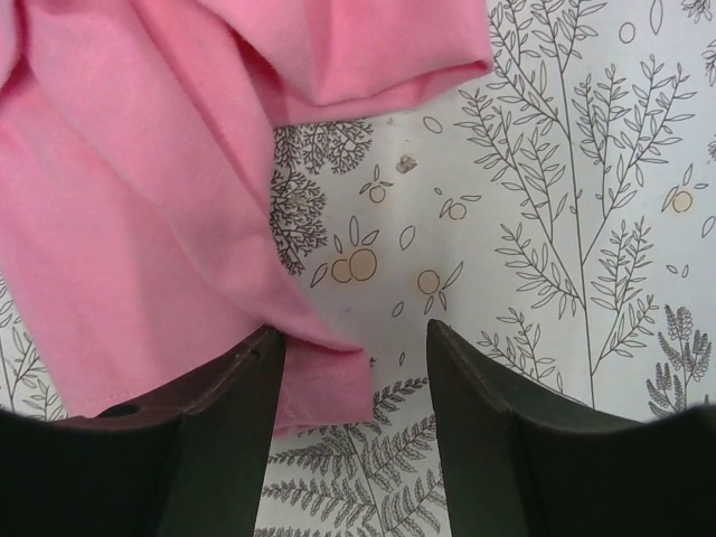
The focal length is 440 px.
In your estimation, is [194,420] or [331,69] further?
[331,69]

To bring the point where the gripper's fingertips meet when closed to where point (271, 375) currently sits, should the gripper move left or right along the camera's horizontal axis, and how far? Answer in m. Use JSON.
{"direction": "left", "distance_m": 0.023}

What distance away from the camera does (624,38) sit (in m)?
0.147

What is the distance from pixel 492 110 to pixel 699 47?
2.95 inches

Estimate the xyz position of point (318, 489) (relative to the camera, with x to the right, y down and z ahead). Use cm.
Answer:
(-1.5, 8.1, 16.4)

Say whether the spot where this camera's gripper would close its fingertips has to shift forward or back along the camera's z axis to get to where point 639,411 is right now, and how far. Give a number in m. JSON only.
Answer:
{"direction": "forward", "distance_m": 0.020}

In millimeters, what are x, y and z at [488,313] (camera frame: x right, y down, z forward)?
(47, 15, 158)

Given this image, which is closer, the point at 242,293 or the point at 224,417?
the point at 224,417

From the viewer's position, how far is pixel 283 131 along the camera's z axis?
5.67 inches

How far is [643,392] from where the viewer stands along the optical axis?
168 mm

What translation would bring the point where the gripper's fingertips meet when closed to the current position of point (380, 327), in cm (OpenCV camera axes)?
(0.9, 0.0, 0.7)

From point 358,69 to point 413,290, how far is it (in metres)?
0.074

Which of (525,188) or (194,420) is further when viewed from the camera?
(525,188)

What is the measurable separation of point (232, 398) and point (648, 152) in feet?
0.520

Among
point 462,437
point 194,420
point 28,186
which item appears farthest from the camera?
point 28,186

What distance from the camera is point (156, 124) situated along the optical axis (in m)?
0.110

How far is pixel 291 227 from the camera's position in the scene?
0.488ft

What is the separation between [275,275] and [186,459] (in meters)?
0.079

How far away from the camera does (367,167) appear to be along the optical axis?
5.80 inches

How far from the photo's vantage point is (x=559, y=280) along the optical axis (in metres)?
0.158

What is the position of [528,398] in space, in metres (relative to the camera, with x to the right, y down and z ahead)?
(0.032, 0.023, 0.082)

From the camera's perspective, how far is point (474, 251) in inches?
6.08

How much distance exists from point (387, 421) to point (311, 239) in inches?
2.84

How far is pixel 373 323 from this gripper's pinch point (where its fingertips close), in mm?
9

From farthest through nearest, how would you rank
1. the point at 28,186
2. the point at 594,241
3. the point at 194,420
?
1. the point at 594,241
2. the point at 28,186
3. the point at 194,420

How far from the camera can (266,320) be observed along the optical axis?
143mm

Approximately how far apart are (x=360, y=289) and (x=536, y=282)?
0.063 m
